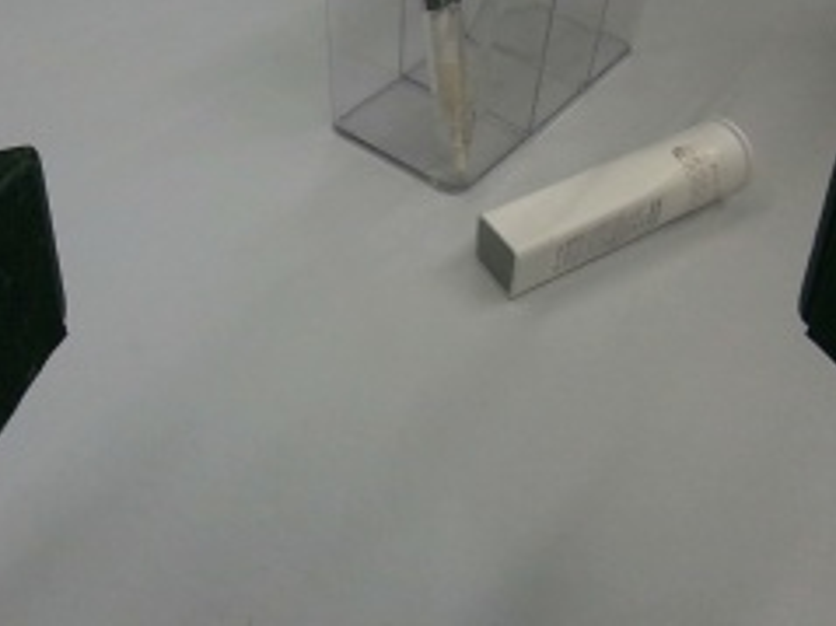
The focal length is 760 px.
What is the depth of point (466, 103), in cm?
22.6
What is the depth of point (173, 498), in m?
0.175
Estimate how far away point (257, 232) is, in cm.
24.0
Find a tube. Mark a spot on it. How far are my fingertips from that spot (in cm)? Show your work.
Where the fingertips would meet: at (411, 173), depth ≈ 10.8 cm
Tube: at (613, 208), depth ≈ 21.9 cm
Ahead = object depth − fingertip depth = 21.9 − 10.8 = 11.1 cm
Right of the fingertips ≈ 6.3 cm
Down from the fingertips ≈ 0.5 cm
Distance = √(ahead² + right² + down²) = √(11.1² + 6.3² + 0.5²) = 12.8 cm
